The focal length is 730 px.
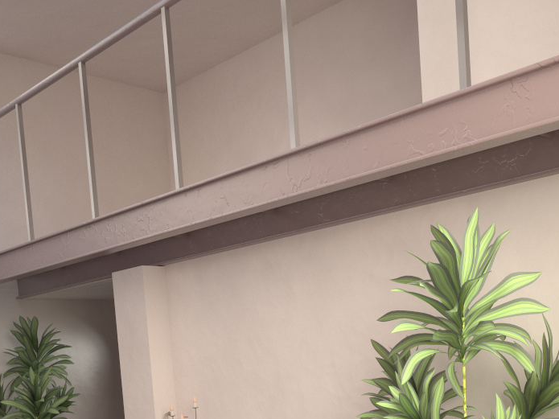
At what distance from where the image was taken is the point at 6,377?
665 cm

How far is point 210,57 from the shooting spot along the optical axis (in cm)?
777

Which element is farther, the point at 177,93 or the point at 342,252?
the point at 177,93

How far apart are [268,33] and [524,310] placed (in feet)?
16.6

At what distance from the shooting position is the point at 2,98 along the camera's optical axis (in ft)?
24.0

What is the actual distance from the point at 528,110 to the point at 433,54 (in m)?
1.37

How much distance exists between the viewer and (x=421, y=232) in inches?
147

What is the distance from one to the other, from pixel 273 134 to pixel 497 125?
15.3 feet

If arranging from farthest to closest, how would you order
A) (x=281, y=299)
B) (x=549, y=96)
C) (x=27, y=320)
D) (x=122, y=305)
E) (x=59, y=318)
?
(x=59, y=318), (x=27, y=320), (x=122, y=305), (x=281, y=299), (x=549, y=96)

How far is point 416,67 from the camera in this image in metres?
6.16

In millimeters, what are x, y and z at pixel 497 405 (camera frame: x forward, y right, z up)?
(2716, 846, -737)

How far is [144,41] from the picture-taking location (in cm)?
734

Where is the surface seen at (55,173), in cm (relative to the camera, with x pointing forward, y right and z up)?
(750, -215, 31)

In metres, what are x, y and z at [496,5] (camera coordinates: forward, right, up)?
(3.70, 1.00, 0.91)

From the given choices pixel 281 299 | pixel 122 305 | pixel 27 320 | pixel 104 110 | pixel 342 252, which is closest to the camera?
pixel 342 252

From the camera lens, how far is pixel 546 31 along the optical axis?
350cm

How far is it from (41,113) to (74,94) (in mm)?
445

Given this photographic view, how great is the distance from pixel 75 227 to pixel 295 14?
3.18m

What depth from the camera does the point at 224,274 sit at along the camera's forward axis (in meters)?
4.82

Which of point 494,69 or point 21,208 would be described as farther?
point 21,208

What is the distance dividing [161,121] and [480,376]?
5.84 metres

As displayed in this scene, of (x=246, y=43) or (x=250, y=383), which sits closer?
(x=250, y=383)

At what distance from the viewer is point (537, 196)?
3.31m
